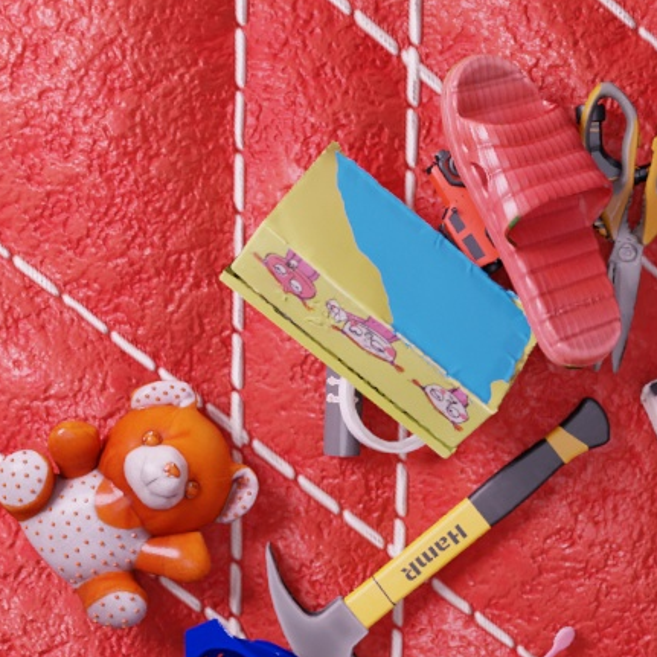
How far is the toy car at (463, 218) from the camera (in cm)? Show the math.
Opposite edges: (434, 156), (491, 271)
Physical span across the view ≈ 10.0 cm
Apparent span = √((491 − 434)² + (271 − 156)²) = 128 px
Focal length ≈ 1400 px
Depth = focal length × physical span / apparent span = 1400 × 10.0 / 128 = 109.4 cm
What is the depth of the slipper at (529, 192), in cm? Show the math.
Opposite edges: (468, 57), (609, 356)
Physical span across the view ≈ 24.9 cm
Apparent span = √((609 − 468)² + (356 − 57)²) = 331 px
Depth = focal length × physical span / apparent span = 1400 × 24.9 / 331 = 105.3 cm
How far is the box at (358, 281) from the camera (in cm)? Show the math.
Opposite edges: (270, 211), (502, 405)
Physical span across the view ≈ 22.8 cm
Apparent span = √((502 − 270)² + (405 − 211)²) = 302 px
Depth = focal length × physical span / apparent span = 1400 × 22.8 / 302 = 105.7 cm
